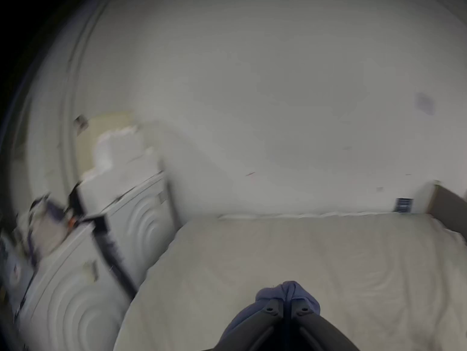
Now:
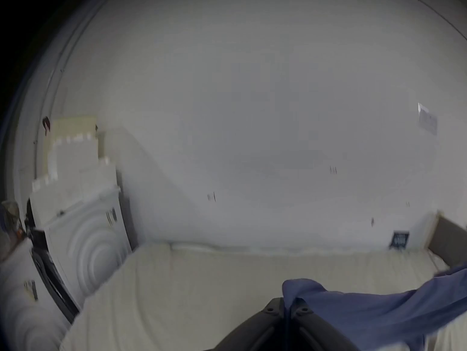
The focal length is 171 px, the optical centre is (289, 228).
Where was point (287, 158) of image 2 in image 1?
[310, 142]
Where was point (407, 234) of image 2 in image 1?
[410, 199]
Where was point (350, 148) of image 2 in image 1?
[358, 132]
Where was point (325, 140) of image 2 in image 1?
[339, 126]
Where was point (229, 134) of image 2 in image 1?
[263, 125]
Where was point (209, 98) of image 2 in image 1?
[242, 95]
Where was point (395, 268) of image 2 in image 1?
[399, 226]
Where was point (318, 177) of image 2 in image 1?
[334, 155]
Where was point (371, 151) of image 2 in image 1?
[375, 133]
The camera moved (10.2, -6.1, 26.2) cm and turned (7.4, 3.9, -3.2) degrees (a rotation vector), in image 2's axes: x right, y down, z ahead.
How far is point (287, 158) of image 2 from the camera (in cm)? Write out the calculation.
In image 1: (310, 142)
Lens distortion: too large to triangulate
Depth ≈ 81.7 cm
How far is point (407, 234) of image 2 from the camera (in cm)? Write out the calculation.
In image 1: (410, 199)
Lens distortion: too large to triangulate
Depth ≈ 109.5 cm
